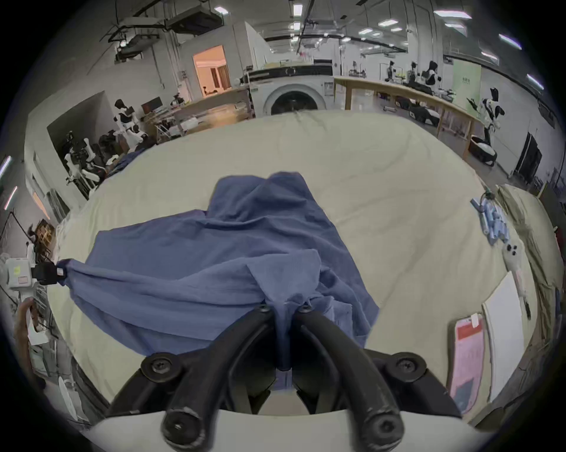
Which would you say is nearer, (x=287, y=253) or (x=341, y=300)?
(x=341, y=300)

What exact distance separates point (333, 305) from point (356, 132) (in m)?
0.53

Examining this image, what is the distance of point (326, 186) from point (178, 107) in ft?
5.23

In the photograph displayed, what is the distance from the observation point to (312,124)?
53.5cm

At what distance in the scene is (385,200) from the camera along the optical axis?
26.2 cm

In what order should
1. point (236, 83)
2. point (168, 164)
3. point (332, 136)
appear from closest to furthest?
point (332, 136) < point (168, 164) < point (236, 83)

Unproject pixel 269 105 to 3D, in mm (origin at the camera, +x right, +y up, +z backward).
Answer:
(-96, 867, -1005)

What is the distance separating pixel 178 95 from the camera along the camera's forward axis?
236.1 cm

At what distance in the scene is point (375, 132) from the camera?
18.18 inches

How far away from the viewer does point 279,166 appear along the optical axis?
14.28 inches

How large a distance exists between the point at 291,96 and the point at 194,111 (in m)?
0.83

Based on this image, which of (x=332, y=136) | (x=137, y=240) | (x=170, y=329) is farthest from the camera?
(x=332, y=136)

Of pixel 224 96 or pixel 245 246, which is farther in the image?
pixel 224 96

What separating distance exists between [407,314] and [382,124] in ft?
2.31

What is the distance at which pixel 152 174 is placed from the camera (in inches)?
19.35

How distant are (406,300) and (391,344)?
0.06 m

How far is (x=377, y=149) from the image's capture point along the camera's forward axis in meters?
0.38

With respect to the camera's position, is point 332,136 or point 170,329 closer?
point 170,329

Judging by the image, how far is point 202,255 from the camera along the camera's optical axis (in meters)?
0.23

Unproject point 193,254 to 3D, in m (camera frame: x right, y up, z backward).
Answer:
(-0.136, -0.044, -0.231)

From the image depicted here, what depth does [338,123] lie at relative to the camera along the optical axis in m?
0.53

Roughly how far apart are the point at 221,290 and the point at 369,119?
0.81 meters

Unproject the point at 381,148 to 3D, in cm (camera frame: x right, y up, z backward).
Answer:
(27.5, 21.7, -38.3)
